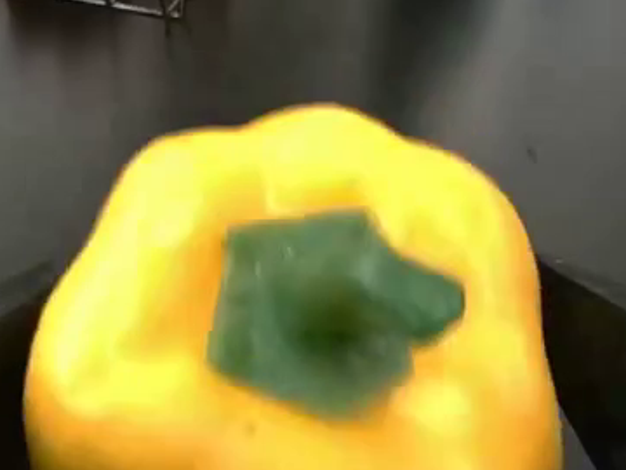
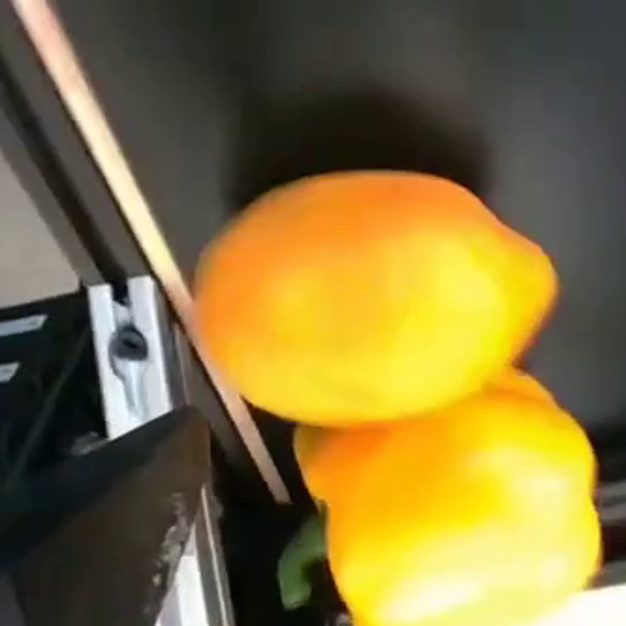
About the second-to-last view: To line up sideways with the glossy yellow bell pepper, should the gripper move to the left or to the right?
Left
